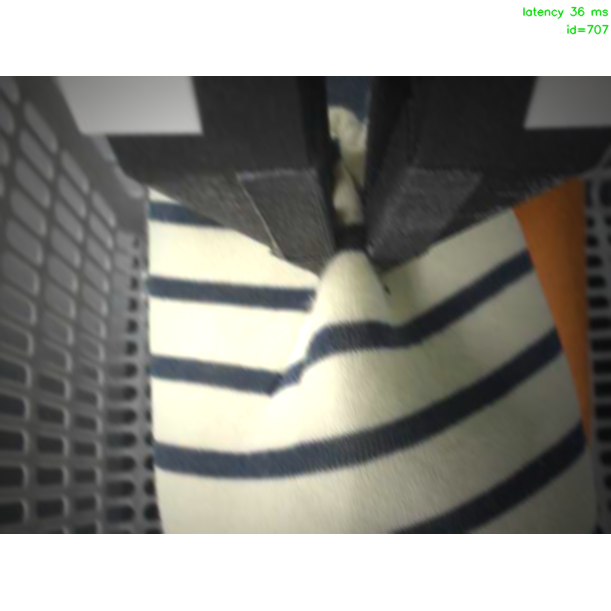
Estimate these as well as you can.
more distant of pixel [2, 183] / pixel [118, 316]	pixel [118, 316]
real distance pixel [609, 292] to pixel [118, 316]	35 cm
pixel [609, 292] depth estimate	51 cm
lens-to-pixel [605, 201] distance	54 cm
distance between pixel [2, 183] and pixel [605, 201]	42 cm
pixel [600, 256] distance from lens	52 cm
